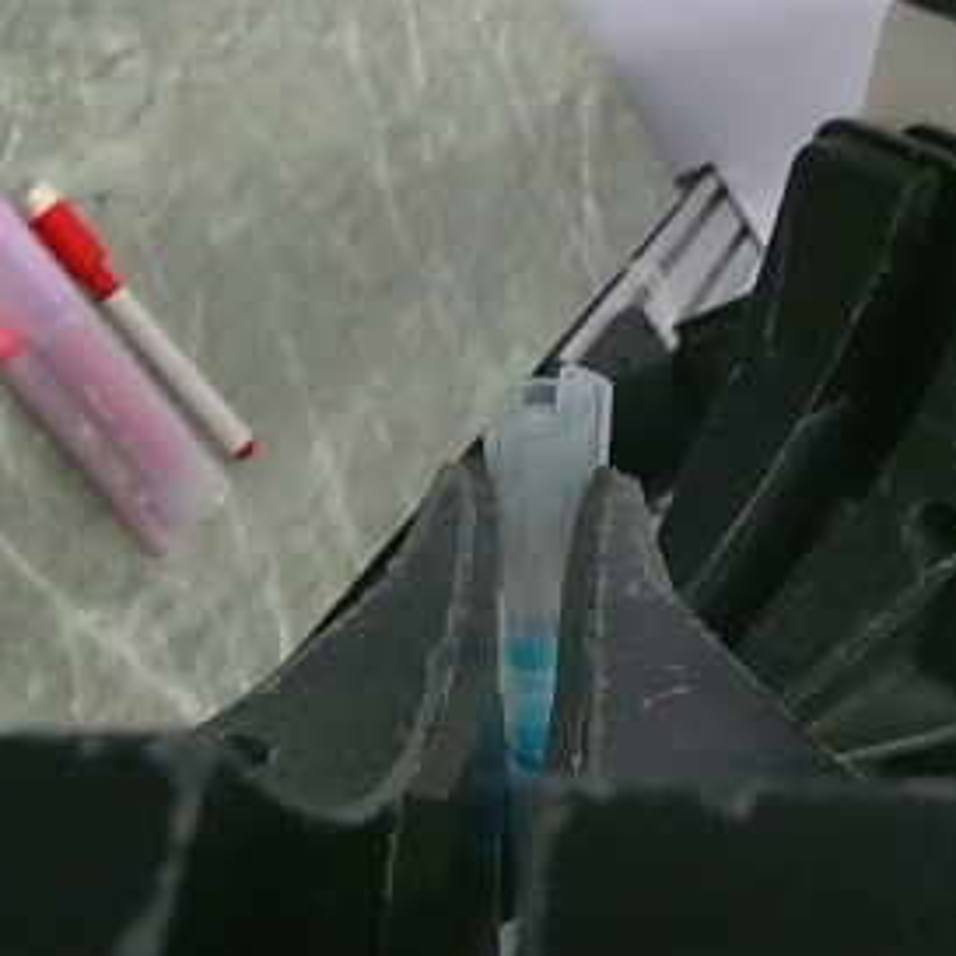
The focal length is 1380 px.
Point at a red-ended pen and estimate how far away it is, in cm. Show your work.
Location: (50, 215)
Opposite edges: (30, 189), (244, 457)
Size in the image = sqrt((244 - 30)**2 + (457 - 189)**2) = 343 px
Physical size ~ 11.1 cm
Distance from the camera = focal length * physical size / size in the image = 1380 * 11.1 / 343 = 44.7 cm
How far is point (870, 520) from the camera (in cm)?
18.5
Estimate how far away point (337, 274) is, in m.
0.550
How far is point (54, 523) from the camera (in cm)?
40.4
